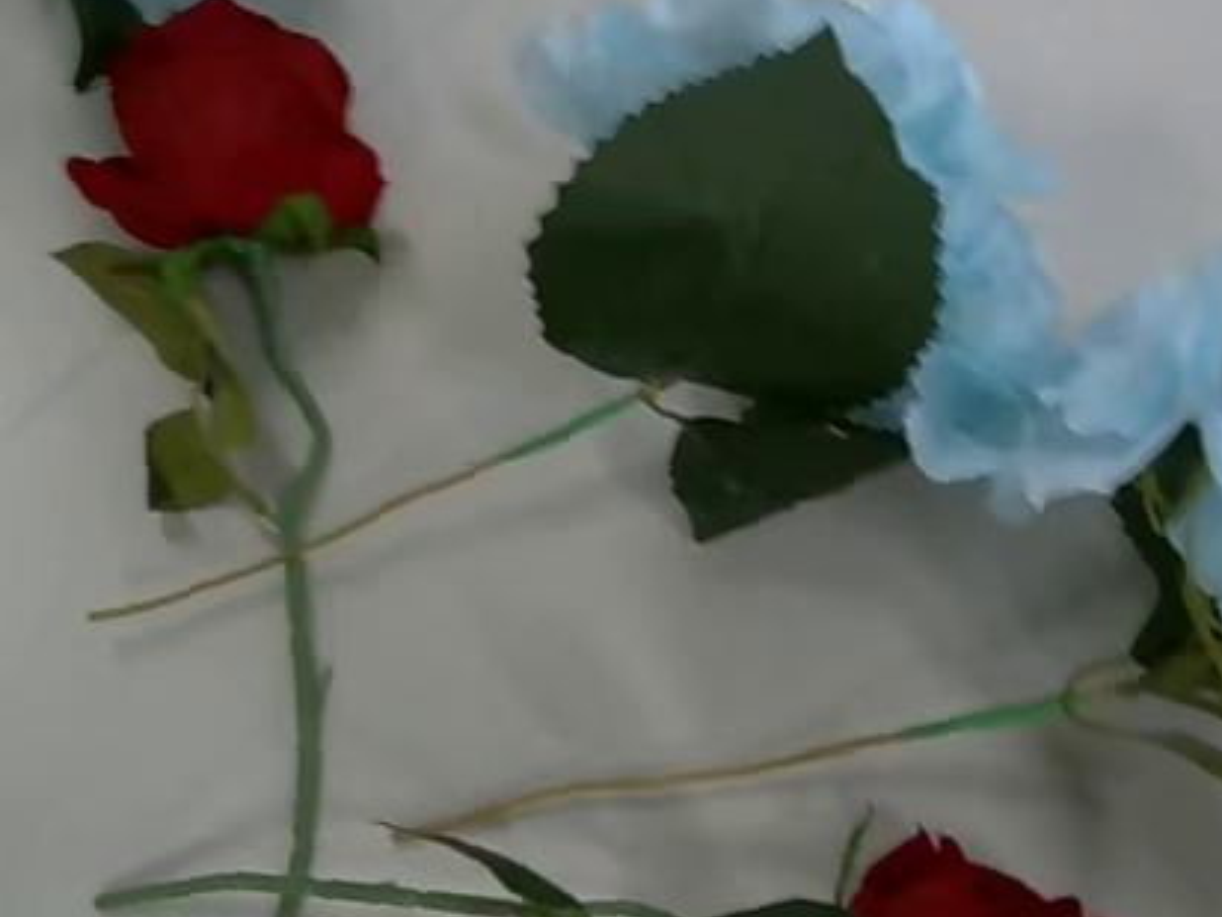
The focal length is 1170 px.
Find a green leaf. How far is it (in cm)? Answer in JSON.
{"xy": [784, 221], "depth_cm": 23.7}
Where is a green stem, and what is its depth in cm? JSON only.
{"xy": [295, 505], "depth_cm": 37.0}
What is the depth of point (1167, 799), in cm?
29.8
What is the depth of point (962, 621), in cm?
31.5
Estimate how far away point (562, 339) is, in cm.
26.6
